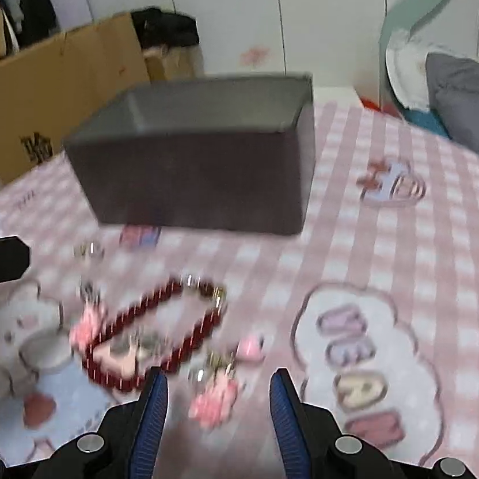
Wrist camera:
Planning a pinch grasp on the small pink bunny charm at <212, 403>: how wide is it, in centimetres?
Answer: 1.4 cm
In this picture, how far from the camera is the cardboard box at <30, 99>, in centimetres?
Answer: 69.4 cm
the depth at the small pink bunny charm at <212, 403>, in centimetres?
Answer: 13.9 cm
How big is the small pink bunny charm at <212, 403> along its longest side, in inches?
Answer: 0.9 in
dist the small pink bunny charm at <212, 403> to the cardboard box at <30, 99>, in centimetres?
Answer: 87.9 cm
